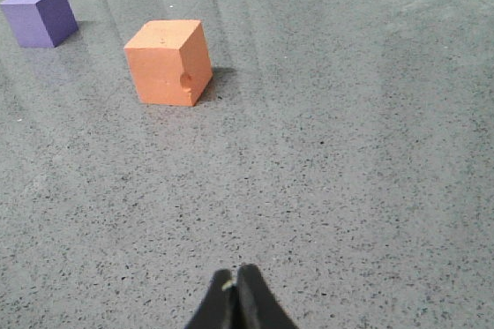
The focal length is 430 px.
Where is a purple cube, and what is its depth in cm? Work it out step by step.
Position in the image: (38, 11)
Edges: (13, 30), (68, 3)
Span in the image = √((68 − 13)² + (30 − 3)²) = 61 px
Actual span ≈ 8.3 cm
Depth = focal length × actual span ÷ span in the image = 430 × 8.3 ÷ 61 = 58.5 cm
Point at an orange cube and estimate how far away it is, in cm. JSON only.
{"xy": [168, 56], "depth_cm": 39.3}
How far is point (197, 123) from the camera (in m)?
0.396
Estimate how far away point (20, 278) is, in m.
0.292
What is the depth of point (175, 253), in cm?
28.5
